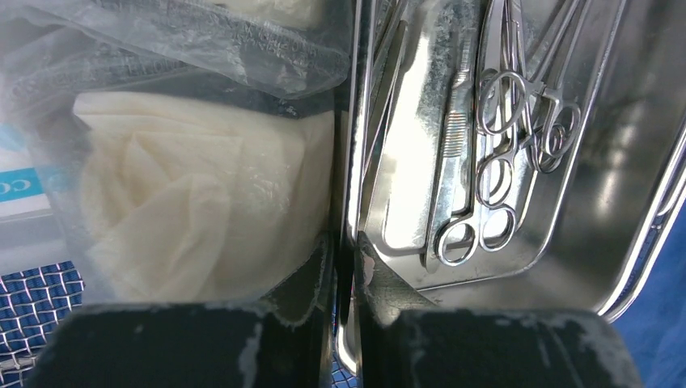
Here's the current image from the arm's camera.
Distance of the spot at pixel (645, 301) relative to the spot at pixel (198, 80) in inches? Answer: Roughly 20.0 inches
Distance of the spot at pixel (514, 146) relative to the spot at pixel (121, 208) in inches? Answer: Roughly 7.6 inches
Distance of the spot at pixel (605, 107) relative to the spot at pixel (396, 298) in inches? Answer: Roughly 8.0 inches
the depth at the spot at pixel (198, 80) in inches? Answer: Roughly 4.9 inches
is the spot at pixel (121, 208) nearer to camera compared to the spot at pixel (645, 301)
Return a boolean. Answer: True
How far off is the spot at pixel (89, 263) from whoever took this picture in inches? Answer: Roughly 4.9 inches
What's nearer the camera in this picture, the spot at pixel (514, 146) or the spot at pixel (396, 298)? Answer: The spot at pixel (396, 298)
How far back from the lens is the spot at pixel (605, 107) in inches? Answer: Roughly 8.1 inches
